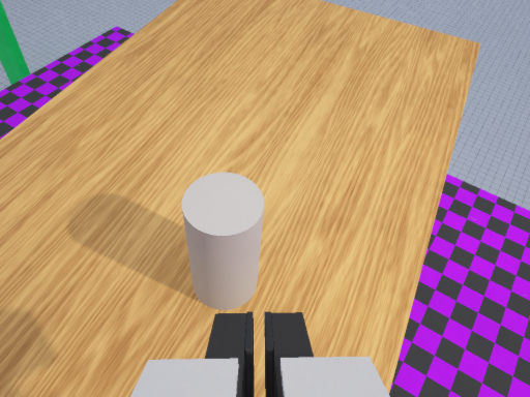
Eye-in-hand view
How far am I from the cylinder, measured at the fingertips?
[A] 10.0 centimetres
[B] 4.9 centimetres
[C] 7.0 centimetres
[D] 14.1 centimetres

C

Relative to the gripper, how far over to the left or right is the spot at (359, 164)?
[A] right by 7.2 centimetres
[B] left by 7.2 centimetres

A

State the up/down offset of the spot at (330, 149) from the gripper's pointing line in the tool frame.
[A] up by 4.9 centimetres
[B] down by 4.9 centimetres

A

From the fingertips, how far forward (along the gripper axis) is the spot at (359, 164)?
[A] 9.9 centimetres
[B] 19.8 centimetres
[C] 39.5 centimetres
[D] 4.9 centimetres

B

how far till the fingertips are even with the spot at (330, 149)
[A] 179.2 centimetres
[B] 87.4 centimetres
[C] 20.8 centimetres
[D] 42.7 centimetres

C

